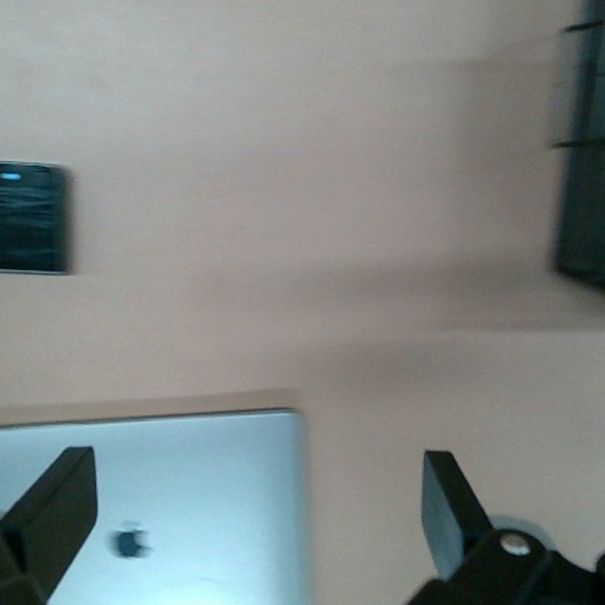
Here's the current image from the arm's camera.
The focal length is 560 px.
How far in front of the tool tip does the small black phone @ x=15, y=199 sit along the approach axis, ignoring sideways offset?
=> 11 in
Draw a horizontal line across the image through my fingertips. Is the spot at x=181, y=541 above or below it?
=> below
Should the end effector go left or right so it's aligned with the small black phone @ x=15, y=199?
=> left
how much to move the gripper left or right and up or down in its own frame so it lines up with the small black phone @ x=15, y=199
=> left 8 in; up 3 in
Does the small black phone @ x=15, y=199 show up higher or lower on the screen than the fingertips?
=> higher
